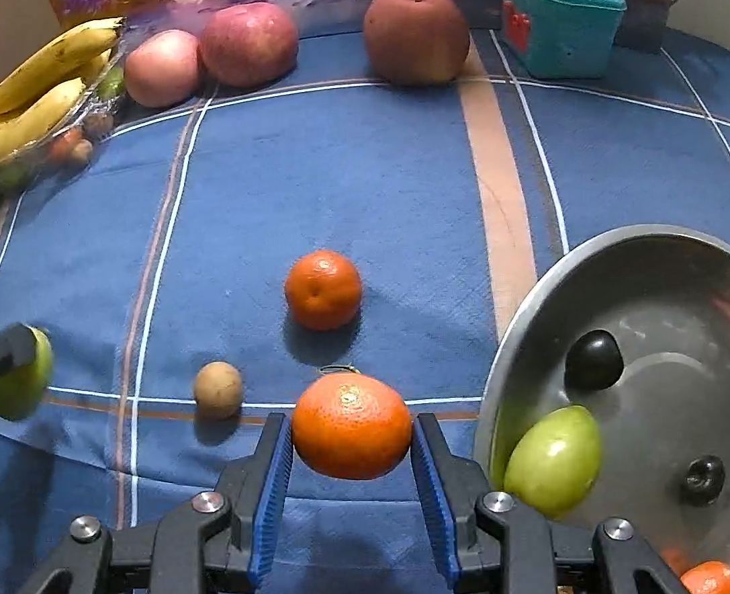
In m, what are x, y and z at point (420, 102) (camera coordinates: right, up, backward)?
(0.039, 0.135, -0.262)

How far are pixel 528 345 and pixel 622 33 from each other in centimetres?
34.5

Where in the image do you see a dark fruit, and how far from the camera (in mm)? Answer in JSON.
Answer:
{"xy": [592, 360], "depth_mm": 167}

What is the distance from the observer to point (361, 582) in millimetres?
154

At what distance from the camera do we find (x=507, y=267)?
20.6 cm

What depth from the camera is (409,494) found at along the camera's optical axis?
16.9 centimetres

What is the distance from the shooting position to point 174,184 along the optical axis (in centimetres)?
25.9

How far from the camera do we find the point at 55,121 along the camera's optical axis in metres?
0.248

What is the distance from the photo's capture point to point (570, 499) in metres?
0.133

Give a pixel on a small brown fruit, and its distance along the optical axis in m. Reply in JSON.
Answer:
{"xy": [218, 390], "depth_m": 0.179}

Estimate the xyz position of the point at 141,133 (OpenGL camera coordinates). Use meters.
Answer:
(-0.185, 0.140, -0.290)

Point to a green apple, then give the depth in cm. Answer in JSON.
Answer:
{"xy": [553, 460], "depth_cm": 13.8}

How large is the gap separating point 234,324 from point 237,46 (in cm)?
20.6

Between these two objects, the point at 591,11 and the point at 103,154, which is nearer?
the point at 591,11

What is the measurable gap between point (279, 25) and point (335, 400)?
0.918 ft

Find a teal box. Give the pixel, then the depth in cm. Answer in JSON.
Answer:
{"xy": [561, 22], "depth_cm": 22.0}

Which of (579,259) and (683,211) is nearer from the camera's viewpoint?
(579,259)

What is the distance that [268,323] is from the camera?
210 mm

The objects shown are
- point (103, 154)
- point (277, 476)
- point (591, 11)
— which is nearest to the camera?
point (277, 476)

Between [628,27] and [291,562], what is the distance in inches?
19.25

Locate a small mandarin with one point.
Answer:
[709, 590]

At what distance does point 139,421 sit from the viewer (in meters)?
0.195

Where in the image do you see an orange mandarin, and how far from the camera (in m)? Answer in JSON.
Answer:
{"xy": [350, 426], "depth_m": 0.106}
